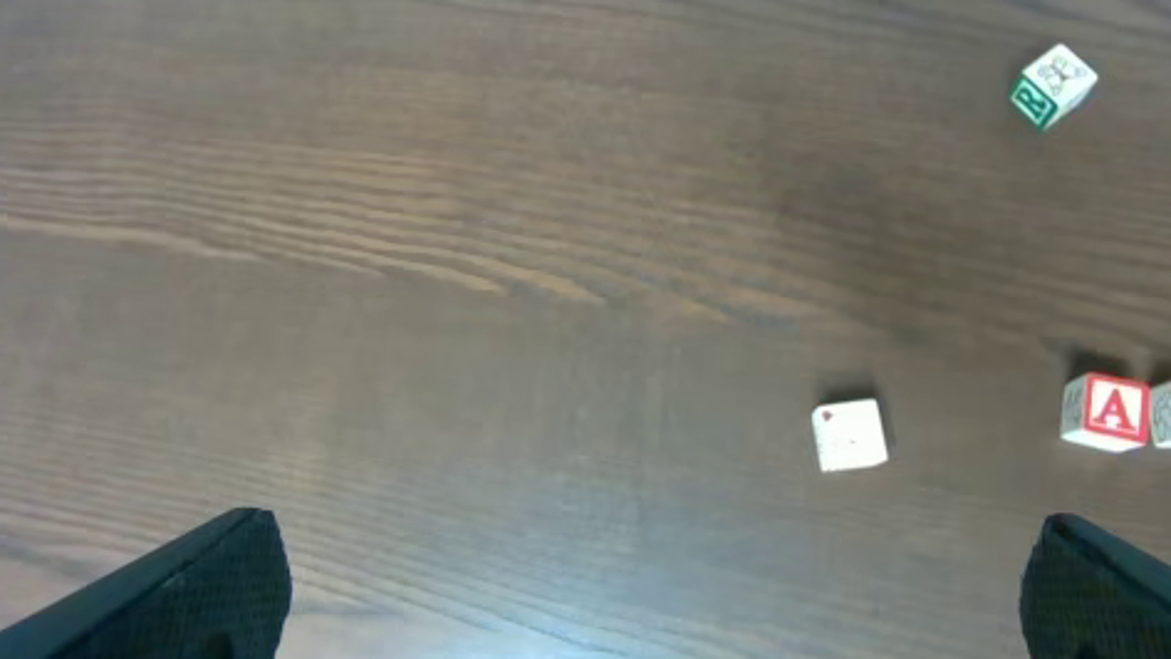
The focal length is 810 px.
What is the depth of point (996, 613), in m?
0.393
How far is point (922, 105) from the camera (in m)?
0.486
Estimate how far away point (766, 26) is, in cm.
51.6
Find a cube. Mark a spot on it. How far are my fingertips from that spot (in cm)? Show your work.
Where the fingertips would meet: pixel (639, 552), depth ≈ 9.5 cm
Cube: pixel (1105, 400), depth ≈ 39.1 cm
Ahead = object depth − fingertip depth = 39.1 − 9.5 = 29.6 cm
Right of the fingertips ≈ 22.5 cm
Down from the fingertips ≈ 3.1 cm
Straight-line distance = √(ahead² + right² + down²) = √(29.6² + 22.5² + 3.1²) = 37.3 cm
